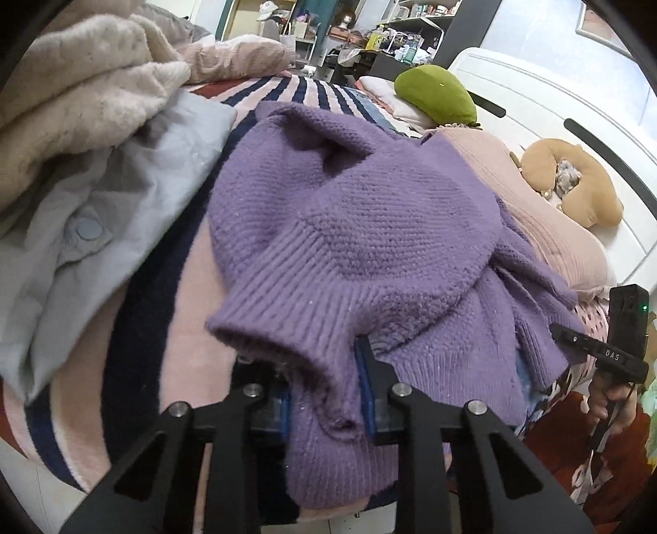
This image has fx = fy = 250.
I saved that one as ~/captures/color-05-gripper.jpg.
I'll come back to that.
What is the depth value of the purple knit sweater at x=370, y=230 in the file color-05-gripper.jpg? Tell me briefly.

Maybe 14.0 cm.

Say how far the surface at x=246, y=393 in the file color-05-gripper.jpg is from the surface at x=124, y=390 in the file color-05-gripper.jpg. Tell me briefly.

That's roughly 6.9 cm.

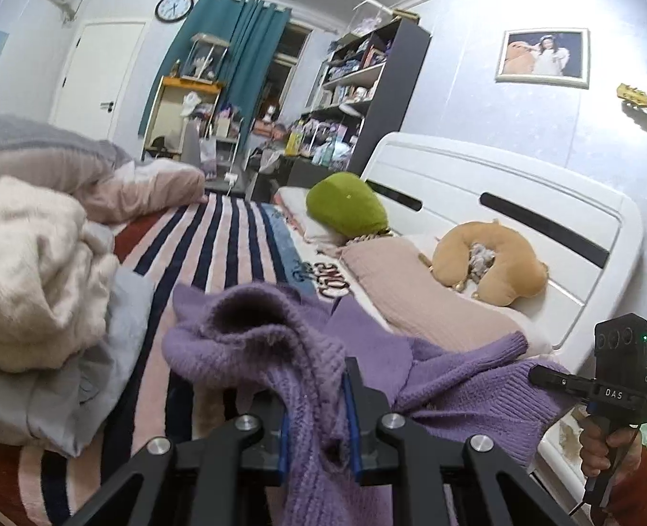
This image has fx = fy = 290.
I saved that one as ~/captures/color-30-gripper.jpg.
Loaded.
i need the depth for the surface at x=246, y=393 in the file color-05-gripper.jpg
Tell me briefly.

Looks like 7.6 cm.

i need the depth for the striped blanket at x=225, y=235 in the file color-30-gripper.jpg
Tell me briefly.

Somewhere near 90.5 cm.

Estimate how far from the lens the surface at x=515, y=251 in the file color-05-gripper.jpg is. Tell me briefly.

21.3 cm.

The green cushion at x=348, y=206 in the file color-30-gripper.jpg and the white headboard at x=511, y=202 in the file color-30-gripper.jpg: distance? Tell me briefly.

The distance is about 60.3 cm.

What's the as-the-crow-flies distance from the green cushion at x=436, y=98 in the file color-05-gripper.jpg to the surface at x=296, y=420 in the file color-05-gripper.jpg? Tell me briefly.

Roughly 99.0 cm in a straight line.

